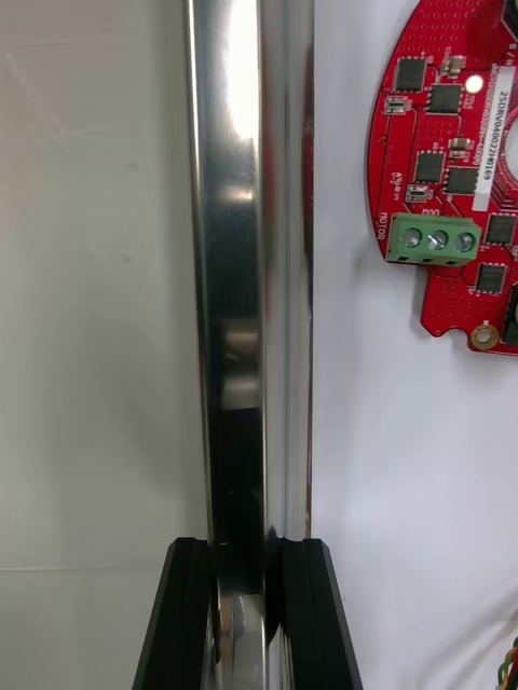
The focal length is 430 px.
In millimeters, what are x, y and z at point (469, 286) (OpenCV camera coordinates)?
(52, -14, 100)

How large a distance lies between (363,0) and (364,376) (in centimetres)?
8.3

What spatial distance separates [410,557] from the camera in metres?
0.121

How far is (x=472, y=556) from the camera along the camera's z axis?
0.121m

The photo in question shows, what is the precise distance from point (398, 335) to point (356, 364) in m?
0.012

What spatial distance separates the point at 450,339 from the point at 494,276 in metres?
0.018

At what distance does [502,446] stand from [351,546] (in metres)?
0.049

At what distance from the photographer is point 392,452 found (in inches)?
4.42

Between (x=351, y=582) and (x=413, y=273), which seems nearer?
(x=413, y=273)

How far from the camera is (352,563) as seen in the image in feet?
0.398

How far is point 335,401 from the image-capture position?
109mm

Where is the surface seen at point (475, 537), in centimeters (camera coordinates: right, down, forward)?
(6.4, 5.5, 12.0)

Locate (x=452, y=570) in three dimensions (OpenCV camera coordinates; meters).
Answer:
(0.059, 0.066, 0.123)

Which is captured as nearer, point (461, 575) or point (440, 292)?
point (440, 292)

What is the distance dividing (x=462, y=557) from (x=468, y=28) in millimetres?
133

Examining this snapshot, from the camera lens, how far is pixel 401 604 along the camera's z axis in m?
0.126

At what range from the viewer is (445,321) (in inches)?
4.03

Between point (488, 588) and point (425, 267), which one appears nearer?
point (425, 267)

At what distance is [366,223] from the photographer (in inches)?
3.86

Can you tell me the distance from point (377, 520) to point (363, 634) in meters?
0.041

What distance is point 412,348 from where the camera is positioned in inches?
4.14
